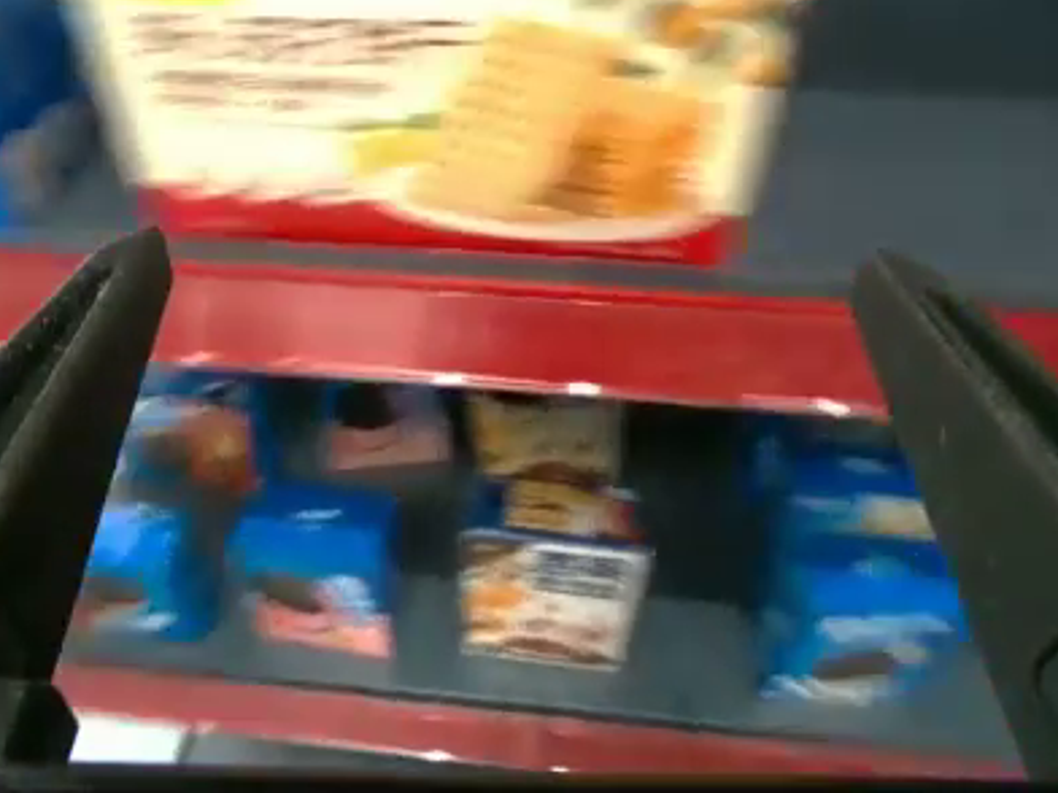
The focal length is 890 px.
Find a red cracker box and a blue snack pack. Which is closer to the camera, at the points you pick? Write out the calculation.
Red cracker box: pixel (435, 20), depth ~ 25.6 cm
Blue snack pack: pixel (311, 546), depth ~ 56.8 cm
Depths: 25.6 < 56.8
Closer: red cracker box
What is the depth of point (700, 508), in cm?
70.7
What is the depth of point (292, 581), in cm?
58.6
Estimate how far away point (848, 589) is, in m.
0.528
